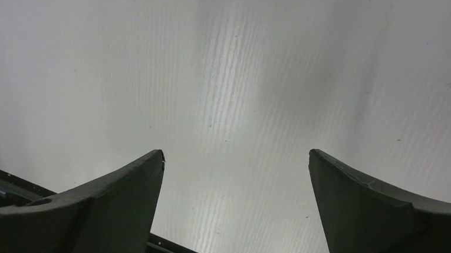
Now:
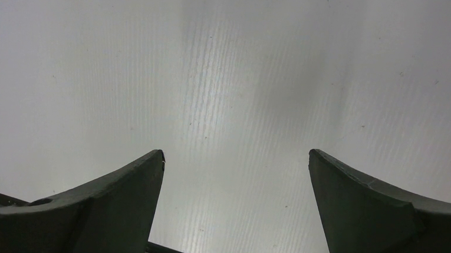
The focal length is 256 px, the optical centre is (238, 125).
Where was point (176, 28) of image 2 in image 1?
[199, 25]
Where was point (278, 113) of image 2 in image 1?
[304, 120]
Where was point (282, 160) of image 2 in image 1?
[305, 169]
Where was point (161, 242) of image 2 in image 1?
[176, 240]
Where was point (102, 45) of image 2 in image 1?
[123, 40]
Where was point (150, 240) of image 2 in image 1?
[165, 237]
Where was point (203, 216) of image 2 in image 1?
[220, 219]
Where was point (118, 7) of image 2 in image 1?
[140, 1]
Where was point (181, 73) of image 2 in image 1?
[203, 73]
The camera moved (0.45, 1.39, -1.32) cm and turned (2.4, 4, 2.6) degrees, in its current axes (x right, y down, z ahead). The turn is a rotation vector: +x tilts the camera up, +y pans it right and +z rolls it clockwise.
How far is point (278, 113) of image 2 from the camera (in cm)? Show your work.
Same point in image 1: (304, 120)
Lens distortion: small
Corrected for the turn = (304, 120) rotated by (-2.4, -4, -2.6) degrees = (285, 128)
Parallax in y = 128 - 113 = 15 px
Pixels from centre = 128 - 125 = 3 px
Depth = (focal length * move down - pixels from centre * move ahead) / parallax = (256 * 1.39 - 3 * (-1.32)) / 15 = (355.84 - (-3.96)) / 15 = 359.8 / 15 = 24.0 cm
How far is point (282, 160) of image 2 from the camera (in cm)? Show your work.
Same point in image 1: (305, 169)
Lens distortion: small
Corrected for the turn = (305, 169) rotated by (-2.4, -4, -2.6) degrees = (289, 177)
Parallax in y = 177 - 160 = 17 px
Pixels from centre = 177 - 125 = 52 px
Depth = (focal length * move down - pixels from centre * move ahead) / parallax = (256 * 1.39 - 52 * (-1.32)) / 17 = (355.84 - (-68.64)) / 17 = 424.48 / 17 = 25.0 cm
